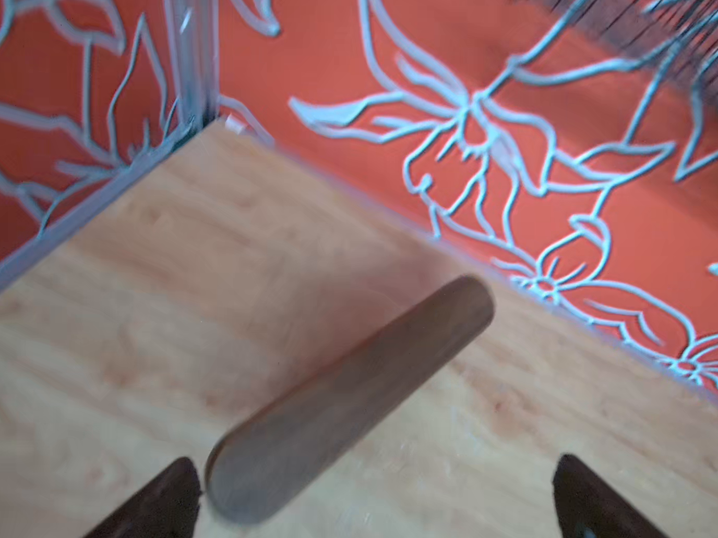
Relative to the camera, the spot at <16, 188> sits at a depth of 29.5 cm.
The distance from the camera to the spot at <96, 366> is 27.2 cm.
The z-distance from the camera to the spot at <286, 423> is 21.0 cm.
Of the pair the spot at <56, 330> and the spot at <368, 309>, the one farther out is the spot at <368, 309>.
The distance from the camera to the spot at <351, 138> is 39.8 cm.
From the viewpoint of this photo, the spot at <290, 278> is 36.2 cm away.
